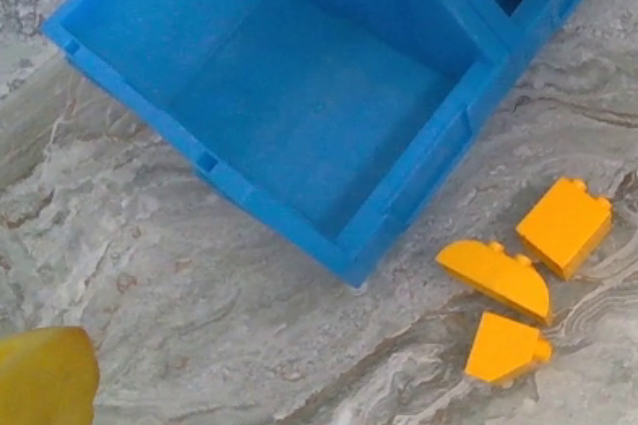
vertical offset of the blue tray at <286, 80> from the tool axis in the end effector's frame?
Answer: 98 millimeters down
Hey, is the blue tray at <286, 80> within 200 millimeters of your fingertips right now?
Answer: no
